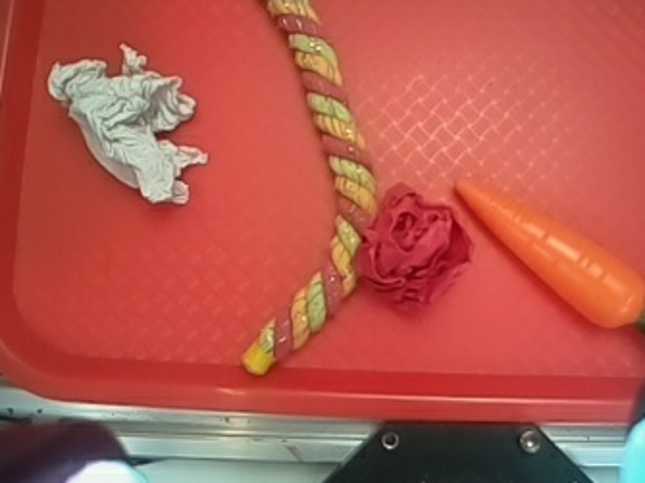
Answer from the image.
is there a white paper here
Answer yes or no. Yes.
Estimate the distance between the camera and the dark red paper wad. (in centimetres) 24.0 centimetres, roughly.
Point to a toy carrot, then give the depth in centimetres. (570,268), 25.2 centimetres
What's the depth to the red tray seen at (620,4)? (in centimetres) Its depth is about 27.8 centimetres.
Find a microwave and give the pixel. There isn't a microwave in this view.
